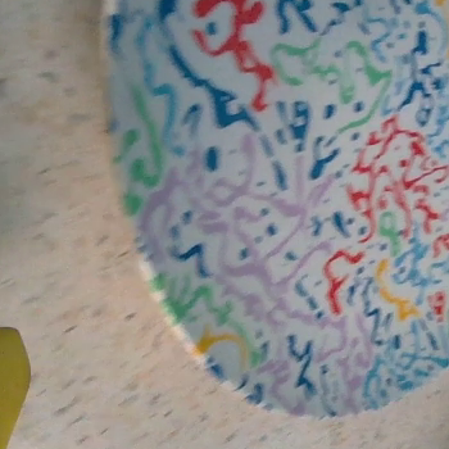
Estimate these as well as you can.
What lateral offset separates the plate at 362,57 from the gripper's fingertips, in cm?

right by 2.6 cm

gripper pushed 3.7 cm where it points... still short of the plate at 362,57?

yes

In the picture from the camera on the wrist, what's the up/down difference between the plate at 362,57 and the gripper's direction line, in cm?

up by 3.7 cm

